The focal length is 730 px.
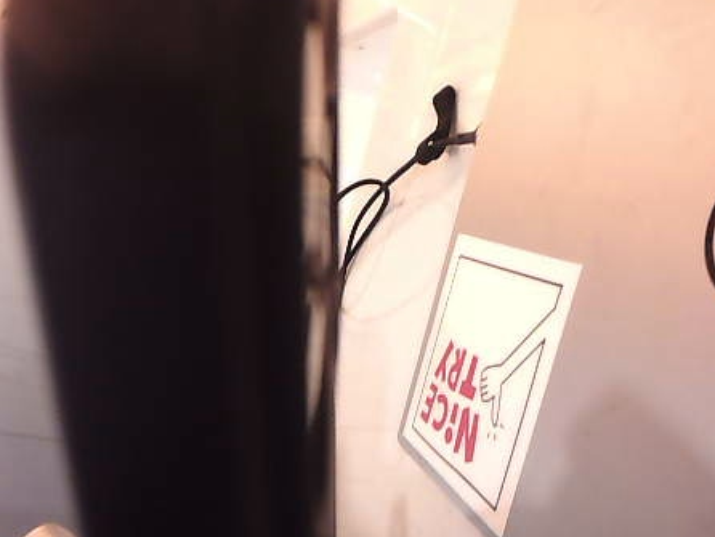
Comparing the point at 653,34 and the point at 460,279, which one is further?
the point at 460,279

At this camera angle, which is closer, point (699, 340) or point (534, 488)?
point (699, 340)

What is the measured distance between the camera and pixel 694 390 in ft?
0.568

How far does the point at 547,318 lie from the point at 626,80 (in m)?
0.077

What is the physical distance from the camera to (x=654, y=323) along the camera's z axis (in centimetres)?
19.0

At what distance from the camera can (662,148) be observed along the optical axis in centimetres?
20.3

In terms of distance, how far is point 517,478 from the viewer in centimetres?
23.1

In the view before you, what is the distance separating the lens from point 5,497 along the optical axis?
3.709ft

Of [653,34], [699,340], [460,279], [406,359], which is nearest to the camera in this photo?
[699,340]

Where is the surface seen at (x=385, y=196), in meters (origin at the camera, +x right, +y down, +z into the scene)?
(0.018, -0.045, 0.460)

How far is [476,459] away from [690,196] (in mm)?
116

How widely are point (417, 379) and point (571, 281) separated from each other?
106mm

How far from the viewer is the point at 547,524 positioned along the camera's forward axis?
21.1 cm

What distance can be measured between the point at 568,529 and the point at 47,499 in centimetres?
113.3

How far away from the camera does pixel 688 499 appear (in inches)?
6.58

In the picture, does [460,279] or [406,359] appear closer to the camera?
[460,279]

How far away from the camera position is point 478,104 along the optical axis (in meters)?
0.371

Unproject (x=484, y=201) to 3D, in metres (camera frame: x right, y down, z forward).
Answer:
(0.051, -0.027, 0.295)

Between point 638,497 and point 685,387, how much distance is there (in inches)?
1.20

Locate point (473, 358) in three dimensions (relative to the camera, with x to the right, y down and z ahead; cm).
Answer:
(4.4, 3.4, 27.4)

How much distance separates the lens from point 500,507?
235 mm

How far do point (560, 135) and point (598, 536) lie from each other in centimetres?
13.2

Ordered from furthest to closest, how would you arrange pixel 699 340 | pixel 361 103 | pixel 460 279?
pixel 361 103
pixel 460 279
pixel 699 340
